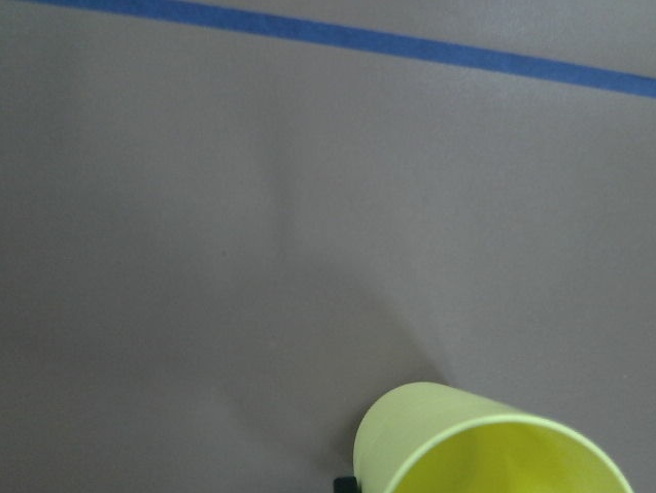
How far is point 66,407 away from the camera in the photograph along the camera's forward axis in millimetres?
190

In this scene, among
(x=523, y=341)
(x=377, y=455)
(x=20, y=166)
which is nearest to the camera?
(x=377, y=455)

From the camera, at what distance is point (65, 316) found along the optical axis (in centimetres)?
19.2

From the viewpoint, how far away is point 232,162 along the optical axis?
0.203m

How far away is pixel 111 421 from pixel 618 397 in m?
0.221

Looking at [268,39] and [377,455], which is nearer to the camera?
[377,455]

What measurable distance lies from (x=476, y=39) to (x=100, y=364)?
8.46 inches

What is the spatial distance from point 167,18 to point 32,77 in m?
0.060

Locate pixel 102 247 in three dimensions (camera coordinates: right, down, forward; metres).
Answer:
(-0.092, 0.000, 0.195)

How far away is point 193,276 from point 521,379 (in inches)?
5.89

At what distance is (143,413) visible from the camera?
19.3 cm

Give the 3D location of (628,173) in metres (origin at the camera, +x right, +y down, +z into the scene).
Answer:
(0.141, -0.034, 0.225)

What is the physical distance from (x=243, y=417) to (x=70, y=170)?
0.123 metres

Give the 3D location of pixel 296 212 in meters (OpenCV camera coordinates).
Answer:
(-0.014, -0.014, 0.205)

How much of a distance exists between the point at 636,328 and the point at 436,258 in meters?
0.101

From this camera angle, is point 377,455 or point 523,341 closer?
point 377,455

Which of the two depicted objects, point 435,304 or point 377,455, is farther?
point 435,304

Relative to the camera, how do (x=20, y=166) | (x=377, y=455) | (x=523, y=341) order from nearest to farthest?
1. (x=377, y=455)
2. (x=20, y=166)
3. (x=523, y=341)

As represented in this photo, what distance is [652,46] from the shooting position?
9.04 inches

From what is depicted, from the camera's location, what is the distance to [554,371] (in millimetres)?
214

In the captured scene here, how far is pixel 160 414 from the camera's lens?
7.61 inches

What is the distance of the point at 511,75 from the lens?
0.220 metres

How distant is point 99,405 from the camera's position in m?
0.191
